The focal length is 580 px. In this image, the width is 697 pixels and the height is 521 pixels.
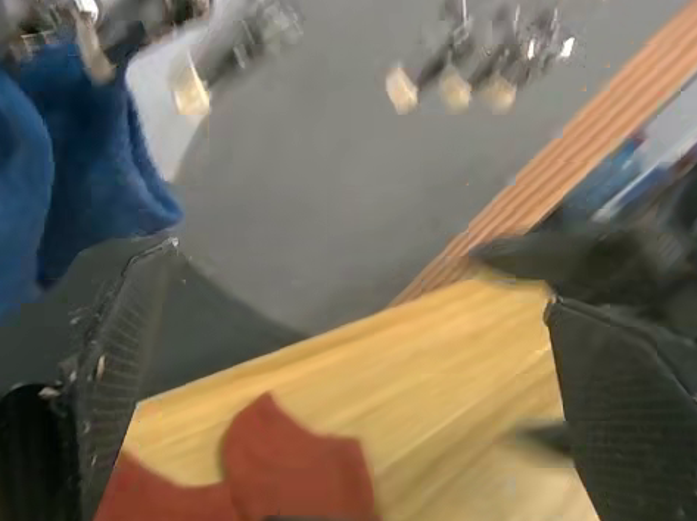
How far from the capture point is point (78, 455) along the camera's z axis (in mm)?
63

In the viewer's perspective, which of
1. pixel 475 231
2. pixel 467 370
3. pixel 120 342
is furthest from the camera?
pixel 475 231

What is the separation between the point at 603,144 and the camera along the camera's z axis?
592mm

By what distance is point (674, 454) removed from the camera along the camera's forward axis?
2.91 inches

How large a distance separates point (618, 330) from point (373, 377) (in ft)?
1.078

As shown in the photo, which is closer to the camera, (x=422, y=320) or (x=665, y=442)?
(x=665, y=442)

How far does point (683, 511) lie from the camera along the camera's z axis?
7.2 cm

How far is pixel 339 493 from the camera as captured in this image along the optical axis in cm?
33.3

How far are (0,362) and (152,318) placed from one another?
0.030m

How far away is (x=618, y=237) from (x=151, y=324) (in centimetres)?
16.7

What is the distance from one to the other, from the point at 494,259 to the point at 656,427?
0.467 ft

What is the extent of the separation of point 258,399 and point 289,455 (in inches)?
1.67

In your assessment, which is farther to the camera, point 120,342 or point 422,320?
point 422,320

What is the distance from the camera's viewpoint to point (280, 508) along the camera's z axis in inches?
12.43

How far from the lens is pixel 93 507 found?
0.070 m

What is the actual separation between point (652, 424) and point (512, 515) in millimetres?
325

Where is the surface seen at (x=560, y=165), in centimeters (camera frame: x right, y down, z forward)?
(21.2, -9.5, 58.5)

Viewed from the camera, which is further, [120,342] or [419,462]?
[419,462]

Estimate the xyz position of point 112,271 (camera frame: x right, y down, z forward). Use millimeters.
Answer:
(-32, 2, 77)

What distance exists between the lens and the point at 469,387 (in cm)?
43.7

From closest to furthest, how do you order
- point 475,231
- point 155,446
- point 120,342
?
point 120,342 → point 155,446 → point 475,231

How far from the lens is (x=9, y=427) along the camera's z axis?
0.059m

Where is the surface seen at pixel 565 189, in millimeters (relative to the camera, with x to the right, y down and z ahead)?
(221, -73, 596)
